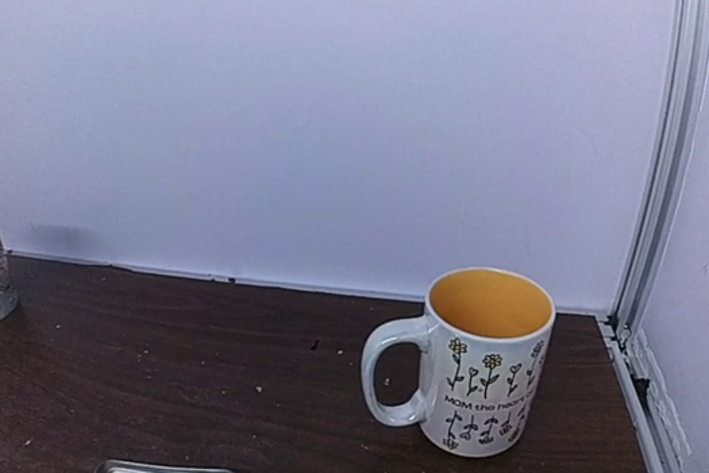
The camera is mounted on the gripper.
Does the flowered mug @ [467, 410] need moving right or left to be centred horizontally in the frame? Left.
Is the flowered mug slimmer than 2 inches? No.
